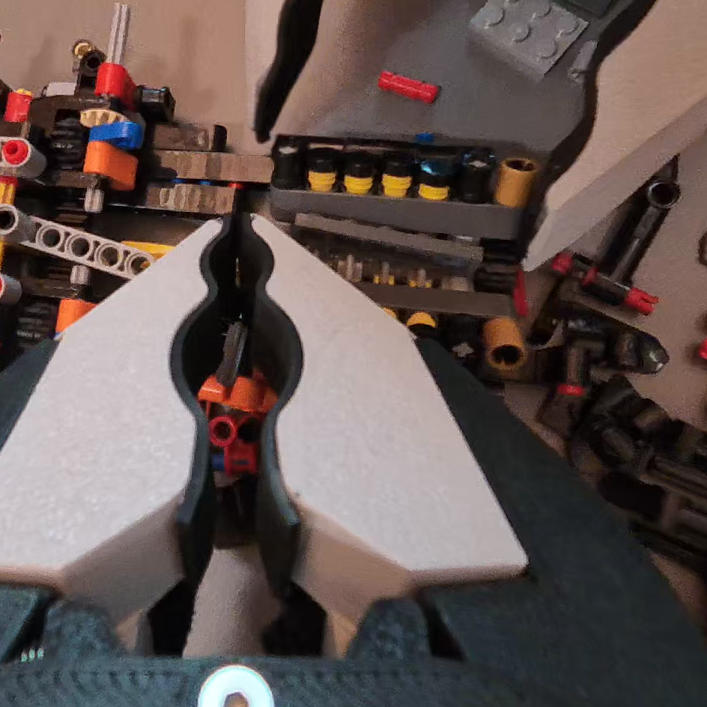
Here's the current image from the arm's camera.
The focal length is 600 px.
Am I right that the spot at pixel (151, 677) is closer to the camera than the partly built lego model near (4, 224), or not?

Yes

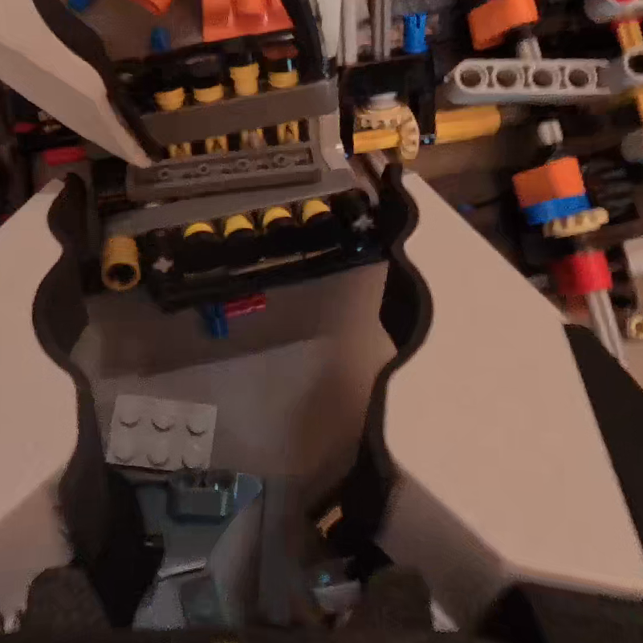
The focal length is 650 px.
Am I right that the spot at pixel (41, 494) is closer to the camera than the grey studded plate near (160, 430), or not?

Yes

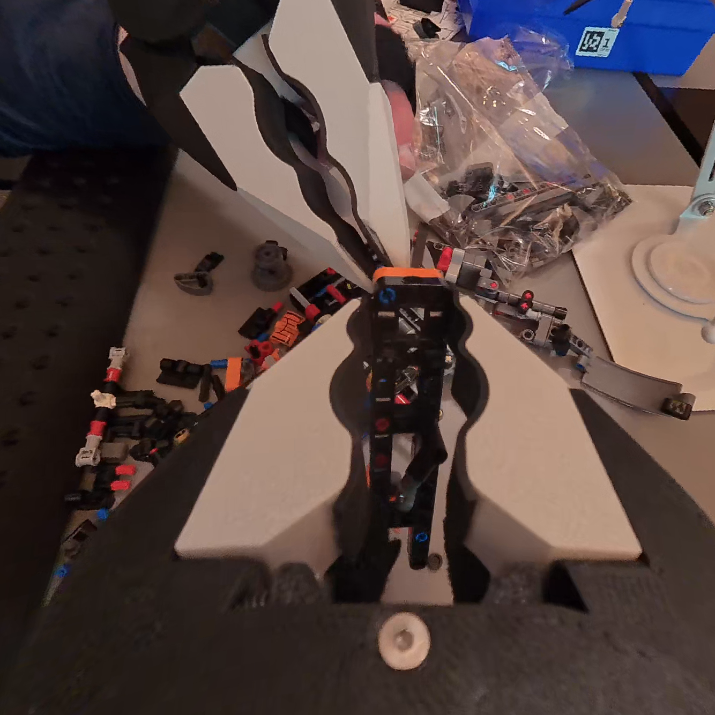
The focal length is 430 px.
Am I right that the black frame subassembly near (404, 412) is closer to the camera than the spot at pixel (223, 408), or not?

No

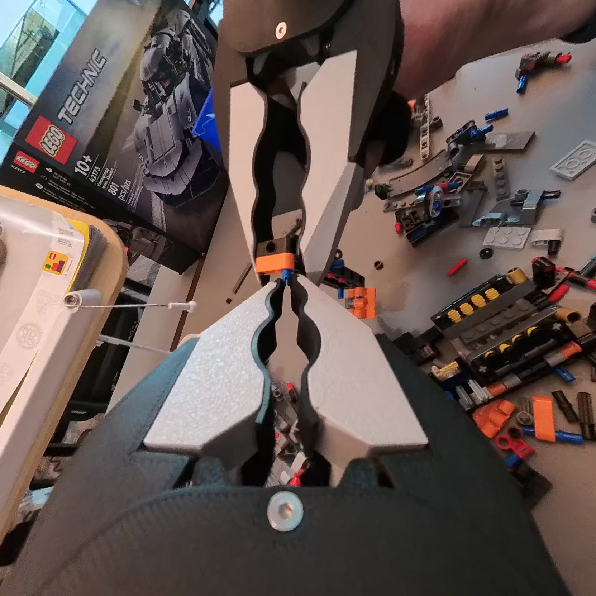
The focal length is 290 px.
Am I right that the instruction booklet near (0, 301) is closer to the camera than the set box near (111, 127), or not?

Yes

